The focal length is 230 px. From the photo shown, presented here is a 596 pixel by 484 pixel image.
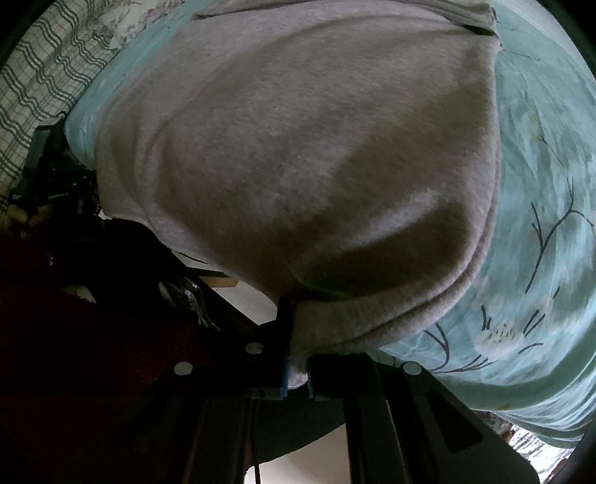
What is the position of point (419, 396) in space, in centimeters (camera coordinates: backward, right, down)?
(-5.4, 4.1, 4.9)

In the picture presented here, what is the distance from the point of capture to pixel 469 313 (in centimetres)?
12.1

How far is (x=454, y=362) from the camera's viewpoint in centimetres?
13.6

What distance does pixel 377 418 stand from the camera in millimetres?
49

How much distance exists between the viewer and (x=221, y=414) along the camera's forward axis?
0.052 metres

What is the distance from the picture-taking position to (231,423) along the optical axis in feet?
0.159

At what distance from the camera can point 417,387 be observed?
2.30 inches

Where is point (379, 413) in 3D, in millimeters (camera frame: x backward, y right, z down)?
(-51, 25, 49)

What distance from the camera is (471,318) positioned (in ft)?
0.392

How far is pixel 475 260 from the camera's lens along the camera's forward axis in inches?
3.85
